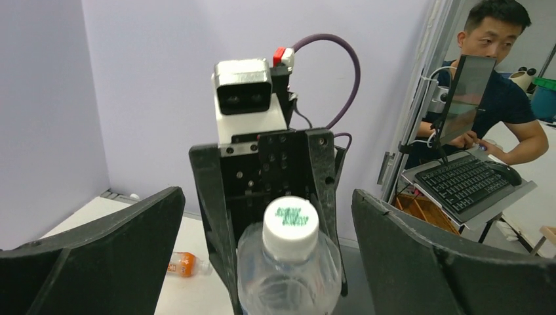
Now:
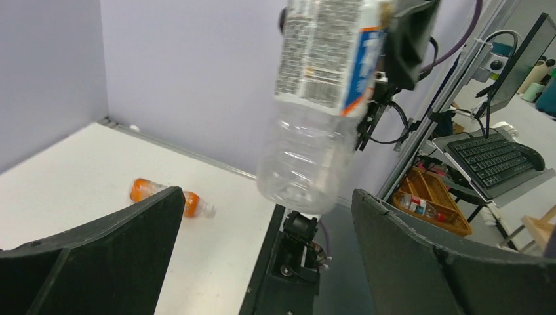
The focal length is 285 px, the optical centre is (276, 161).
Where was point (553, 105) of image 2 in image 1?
[544, 112]
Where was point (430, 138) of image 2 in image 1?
[404, 170]
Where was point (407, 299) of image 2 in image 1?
on the gripper
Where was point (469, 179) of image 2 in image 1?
[440, 206]
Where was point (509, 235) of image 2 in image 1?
[533, 248]
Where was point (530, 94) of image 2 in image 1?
hidden
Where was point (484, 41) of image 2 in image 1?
[429, 78]
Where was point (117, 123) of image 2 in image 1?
[118, 194]
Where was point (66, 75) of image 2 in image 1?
[68, 158]
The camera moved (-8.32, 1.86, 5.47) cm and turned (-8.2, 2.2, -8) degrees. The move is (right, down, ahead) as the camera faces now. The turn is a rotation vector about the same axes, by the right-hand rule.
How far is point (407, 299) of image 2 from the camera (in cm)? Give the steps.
Same point in image 1: it moves with the camera, so can't triangulate
Estimated depth ≈ 8.6 cm
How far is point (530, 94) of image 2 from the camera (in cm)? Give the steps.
Same point in image 1: hidden, so can't triangulate
Estimated depth ≈ 272.8 cm
